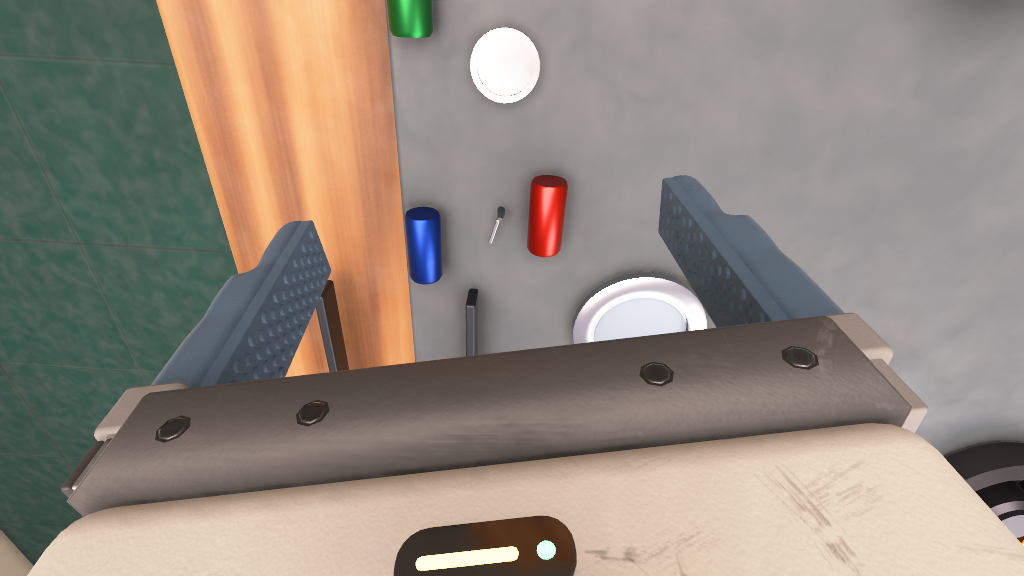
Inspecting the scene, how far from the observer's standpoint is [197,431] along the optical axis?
0.072 m

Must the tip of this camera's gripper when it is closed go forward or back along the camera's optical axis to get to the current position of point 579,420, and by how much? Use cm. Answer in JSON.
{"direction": "back", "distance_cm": 9.6}

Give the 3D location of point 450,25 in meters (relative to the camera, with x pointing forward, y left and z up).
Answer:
(0.304, 0.038, 0.161)

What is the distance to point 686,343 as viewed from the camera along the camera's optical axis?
0.250 feet

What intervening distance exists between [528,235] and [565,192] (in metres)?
0.042

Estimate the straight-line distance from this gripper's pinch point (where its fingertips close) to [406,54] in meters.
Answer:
0.207

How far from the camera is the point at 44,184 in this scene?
3.940 ft

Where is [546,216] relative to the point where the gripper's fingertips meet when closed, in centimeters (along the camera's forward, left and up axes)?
(18.0, -3.1, 2.9)

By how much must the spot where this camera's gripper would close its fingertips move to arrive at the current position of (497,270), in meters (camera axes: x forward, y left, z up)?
(0.236, 0.005, -0.006)

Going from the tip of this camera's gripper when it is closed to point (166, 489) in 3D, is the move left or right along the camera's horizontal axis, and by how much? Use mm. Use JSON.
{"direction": "left", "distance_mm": 38}

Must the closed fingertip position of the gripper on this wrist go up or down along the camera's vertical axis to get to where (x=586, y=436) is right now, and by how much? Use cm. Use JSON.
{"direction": "down", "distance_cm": 4.0}

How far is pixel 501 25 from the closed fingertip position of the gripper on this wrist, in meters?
0.198

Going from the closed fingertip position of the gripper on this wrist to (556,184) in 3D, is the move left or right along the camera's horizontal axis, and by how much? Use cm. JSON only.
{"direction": "right", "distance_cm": 3.7}

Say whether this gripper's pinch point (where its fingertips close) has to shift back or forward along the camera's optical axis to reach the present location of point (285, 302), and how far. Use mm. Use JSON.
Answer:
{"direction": "back", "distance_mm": 30}

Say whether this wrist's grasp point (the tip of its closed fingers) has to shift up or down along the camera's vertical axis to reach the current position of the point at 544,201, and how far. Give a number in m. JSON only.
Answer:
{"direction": "up", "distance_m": 0.038}

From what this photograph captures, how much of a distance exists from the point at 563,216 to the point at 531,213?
2.3 centimetres

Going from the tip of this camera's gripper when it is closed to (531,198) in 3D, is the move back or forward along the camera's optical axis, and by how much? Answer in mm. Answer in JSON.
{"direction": "forward", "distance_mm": 181}

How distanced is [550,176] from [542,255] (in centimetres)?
5.6

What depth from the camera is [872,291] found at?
39.4cm

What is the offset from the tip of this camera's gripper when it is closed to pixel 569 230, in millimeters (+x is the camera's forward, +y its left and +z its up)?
(214, -51, 23)
